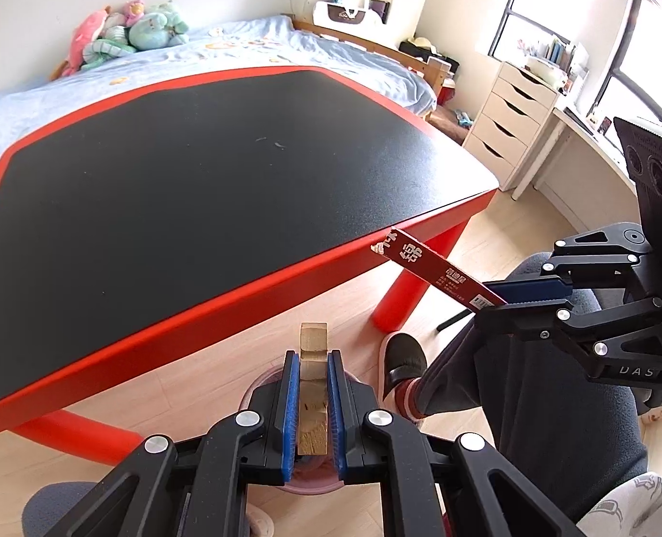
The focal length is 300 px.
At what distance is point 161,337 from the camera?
164 millimetres

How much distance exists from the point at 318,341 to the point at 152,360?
13.0 cm

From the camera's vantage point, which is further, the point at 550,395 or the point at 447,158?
the point at 447,158

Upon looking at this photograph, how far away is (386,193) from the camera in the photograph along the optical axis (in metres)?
0.296

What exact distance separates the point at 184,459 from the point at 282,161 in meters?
0.287

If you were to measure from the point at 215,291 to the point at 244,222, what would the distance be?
0.226 feet

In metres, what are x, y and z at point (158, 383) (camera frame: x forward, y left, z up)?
(0.533, 0.375, -0.247)

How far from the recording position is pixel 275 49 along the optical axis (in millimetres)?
947

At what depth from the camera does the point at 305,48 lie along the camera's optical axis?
1.031 meters

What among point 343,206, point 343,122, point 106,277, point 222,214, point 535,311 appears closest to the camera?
point 535,311

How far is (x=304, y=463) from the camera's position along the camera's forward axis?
0.481 metres

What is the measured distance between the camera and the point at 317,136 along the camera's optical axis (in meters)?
0.344

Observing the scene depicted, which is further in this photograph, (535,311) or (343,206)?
(343,206)

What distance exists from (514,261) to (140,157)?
4.165ft

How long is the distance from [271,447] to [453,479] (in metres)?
0.051

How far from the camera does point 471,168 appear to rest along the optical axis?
1.295 feet

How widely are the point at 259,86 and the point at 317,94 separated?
0.103m

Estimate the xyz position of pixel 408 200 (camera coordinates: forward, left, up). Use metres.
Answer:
(0.296, -0.080, 0.071)

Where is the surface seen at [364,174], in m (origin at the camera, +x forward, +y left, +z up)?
(0.308, -0.037, 0.101)

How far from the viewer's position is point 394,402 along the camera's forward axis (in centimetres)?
54.8

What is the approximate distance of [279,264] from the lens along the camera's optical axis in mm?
212

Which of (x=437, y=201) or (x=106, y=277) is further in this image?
(x=437, y=201)

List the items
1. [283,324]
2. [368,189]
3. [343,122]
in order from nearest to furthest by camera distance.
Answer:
[368,189] → [343,122] → [283,324]
